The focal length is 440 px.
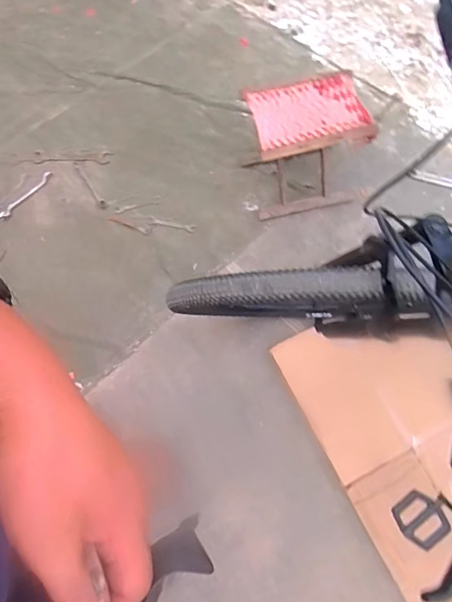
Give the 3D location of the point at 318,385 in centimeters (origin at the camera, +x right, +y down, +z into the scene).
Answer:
(24.6, 22.6, 117.9)

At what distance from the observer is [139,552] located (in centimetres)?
23.5

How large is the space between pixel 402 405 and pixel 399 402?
0.44 inches

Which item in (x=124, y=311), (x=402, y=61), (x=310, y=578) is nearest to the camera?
(x=310, y=578)

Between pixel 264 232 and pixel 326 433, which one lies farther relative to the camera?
pixel 264 232

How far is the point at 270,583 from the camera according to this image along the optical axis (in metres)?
1.03

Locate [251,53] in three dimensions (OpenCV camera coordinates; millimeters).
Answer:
(93, -912, 1615)

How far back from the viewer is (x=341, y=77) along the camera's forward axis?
1174 mm

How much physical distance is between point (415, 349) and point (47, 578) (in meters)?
1.06

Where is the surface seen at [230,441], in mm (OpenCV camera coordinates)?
(12, 375, 1181)

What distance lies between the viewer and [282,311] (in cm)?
120.4

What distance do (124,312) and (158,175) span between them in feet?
1.59

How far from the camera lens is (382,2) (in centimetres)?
171.1

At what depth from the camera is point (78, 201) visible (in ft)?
4.66

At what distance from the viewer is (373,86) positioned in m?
1.55

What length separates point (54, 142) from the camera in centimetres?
149.4

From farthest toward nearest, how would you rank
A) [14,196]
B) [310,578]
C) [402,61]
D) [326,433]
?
[402,61]
[14,196]
[326,433]
[310,578]

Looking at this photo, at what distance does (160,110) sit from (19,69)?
548 millimetres

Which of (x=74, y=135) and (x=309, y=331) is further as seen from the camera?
(x=74, y=135)

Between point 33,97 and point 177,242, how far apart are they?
2.604ft

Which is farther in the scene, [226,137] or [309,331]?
[226,137]

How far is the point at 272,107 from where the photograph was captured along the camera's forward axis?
1179 millimetres

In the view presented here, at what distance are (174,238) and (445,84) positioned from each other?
1.06m
